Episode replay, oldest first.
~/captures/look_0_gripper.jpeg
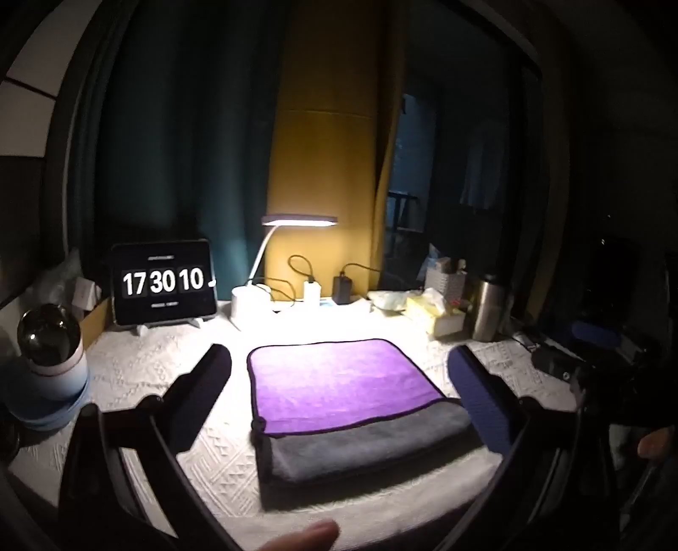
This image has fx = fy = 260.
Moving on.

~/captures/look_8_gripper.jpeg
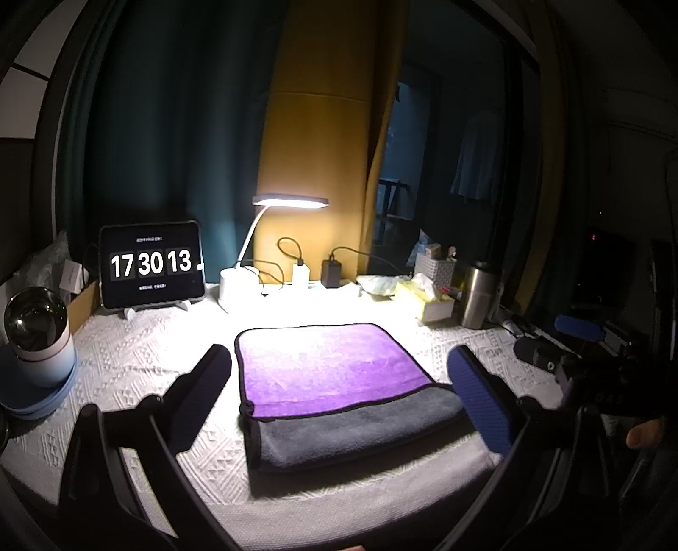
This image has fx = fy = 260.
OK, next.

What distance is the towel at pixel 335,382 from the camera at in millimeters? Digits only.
371
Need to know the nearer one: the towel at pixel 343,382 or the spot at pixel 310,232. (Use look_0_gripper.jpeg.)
towel at pixel 343,382
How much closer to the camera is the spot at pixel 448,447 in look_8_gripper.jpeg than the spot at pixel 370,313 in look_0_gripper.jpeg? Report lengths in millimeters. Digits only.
431
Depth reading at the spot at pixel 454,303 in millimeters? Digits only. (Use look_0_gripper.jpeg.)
715
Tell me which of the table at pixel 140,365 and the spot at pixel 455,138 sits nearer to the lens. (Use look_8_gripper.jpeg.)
table at pixel 140,365
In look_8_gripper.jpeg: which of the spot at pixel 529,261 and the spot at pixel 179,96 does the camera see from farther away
spot at pixel 529,261
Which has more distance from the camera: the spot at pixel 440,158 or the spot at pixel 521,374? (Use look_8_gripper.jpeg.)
spot at pixel 440,158
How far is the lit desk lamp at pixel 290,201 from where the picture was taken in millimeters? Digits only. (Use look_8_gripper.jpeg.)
420
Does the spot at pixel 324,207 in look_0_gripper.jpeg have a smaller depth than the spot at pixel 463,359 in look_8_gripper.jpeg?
No.
